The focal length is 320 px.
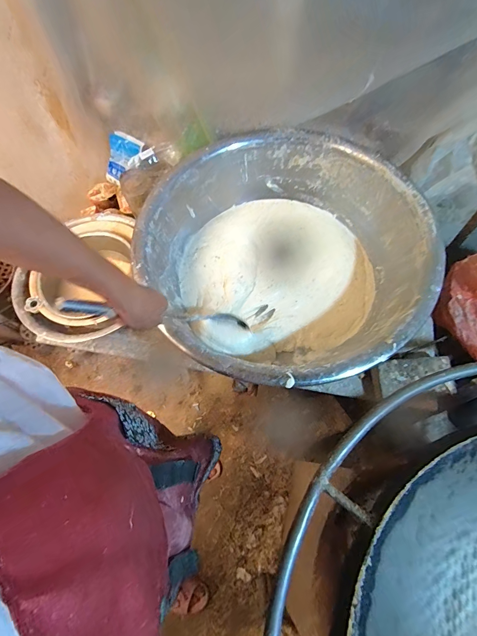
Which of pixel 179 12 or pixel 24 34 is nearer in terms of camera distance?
pixel 179 12

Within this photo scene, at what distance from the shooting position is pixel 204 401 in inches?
52.08

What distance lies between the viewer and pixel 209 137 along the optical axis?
0.767 metres

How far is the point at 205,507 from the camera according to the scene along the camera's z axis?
1.177m

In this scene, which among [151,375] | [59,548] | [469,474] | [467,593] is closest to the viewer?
[59,548]

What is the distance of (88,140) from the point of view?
0.911 metres

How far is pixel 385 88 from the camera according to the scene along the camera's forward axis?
0.667 meters

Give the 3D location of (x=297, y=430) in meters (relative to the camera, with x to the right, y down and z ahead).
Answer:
(0.225, 0.431, 1.226)

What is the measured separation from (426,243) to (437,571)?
52.6 cm

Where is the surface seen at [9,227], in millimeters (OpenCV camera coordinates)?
(-223, -88, 312)

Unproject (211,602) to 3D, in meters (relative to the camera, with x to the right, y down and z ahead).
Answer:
(-0.089, 0.925, 1.040)

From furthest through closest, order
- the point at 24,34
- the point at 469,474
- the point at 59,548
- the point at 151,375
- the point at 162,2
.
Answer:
the point at 151,375 > the point at 24,34 > the point at 162,2 > the point at 469,474 > the point at 59,548

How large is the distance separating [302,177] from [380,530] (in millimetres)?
760

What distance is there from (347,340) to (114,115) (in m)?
0.817

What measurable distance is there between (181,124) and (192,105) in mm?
58

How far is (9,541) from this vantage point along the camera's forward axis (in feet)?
0.517

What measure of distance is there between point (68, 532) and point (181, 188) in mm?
708

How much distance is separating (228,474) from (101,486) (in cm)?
110.6

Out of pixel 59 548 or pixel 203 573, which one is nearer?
pixel 59 548

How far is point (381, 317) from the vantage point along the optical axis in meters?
0.676

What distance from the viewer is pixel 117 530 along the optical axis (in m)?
0.212

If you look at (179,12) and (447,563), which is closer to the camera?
(447,563)

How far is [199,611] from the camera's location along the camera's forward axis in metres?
1.033
